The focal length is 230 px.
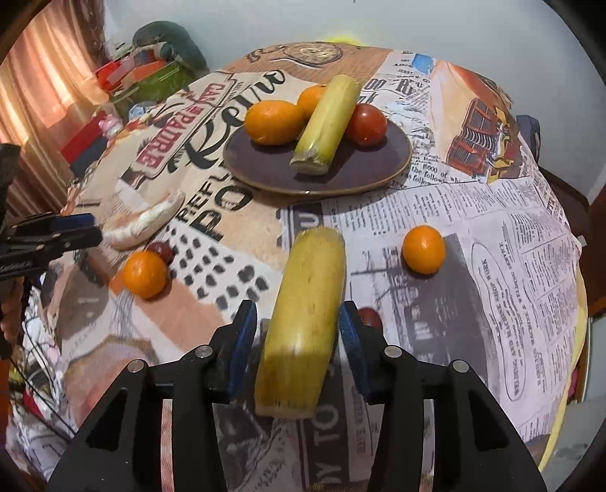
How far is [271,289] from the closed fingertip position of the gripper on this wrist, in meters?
0.031

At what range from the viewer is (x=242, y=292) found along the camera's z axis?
0.154 meters

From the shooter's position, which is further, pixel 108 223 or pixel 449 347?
pixel 108 223

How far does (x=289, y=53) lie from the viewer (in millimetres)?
375

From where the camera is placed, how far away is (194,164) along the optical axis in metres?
0.247

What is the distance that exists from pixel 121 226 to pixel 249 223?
0.145 metres

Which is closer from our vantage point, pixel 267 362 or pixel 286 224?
pixel 267 362

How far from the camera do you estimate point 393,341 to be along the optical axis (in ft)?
0.432

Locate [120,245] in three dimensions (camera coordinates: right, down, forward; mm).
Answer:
(-181, -6, 192)

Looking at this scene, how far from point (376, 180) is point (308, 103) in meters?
0.126

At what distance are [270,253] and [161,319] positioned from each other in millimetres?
98

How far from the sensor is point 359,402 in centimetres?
11.2

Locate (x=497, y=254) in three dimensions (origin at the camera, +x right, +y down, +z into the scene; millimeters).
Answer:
(170, 3, 144)

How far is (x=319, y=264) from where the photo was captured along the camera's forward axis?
4.63 inches

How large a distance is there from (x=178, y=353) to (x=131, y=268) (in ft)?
0.240

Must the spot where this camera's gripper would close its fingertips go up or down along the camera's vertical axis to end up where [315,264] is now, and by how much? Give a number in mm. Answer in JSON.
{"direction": "up", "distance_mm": 29}

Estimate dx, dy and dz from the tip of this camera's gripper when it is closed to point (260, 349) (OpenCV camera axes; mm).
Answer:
(-23, 23, 3)

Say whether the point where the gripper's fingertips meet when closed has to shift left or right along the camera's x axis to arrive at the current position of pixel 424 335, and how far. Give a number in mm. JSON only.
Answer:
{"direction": "right", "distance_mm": 82}

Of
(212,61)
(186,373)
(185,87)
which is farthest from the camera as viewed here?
(212,61)

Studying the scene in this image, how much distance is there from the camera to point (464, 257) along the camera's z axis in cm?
15.1

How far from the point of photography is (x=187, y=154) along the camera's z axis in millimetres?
267

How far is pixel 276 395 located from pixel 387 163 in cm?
20.1

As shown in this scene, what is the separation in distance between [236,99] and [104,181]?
260 mm

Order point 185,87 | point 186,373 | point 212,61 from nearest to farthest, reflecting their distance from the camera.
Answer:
1. point 186,373
2. point 185,87
3. point 212,61

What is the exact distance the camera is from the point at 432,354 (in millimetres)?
120

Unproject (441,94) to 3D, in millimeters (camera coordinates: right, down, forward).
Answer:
(243, -262, 271)

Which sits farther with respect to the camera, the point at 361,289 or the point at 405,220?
the point at 405,220
